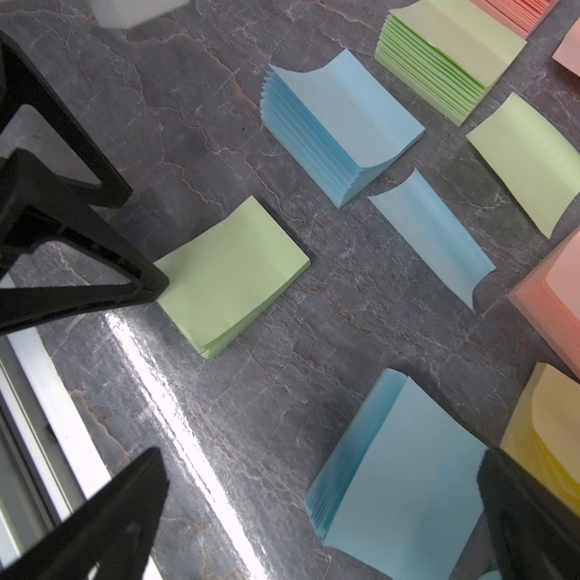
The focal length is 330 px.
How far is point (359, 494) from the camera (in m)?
0.15
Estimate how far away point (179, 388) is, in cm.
18.6
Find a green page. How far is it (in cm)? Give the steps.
Position in the image: (540, 166)
Opposite edges: (490, 116), (569, 202)
Size in the image = sqrt((569 - 490)**2 + (202 - 116)**2) = 117 px
True size ~ 7.7 cm
Distance from the camera = focal length * true size / size in the image = 330 * 7.7 / 117 = 21.7 cm
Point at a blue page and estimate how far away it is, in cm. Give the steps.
Position in the image: (411, 206)
Opposite edges: (396, 187), (477, 283)
Size in the image = sqrt((477 - 396)**2 + (283 - 187)**2) = 126 px
True size ~ 7.8 cm
Distance from the camera = focal length * true size / size in the image = 330 * 7.8 / 126 = 20.4 cm
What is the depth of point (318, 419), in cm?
18.6
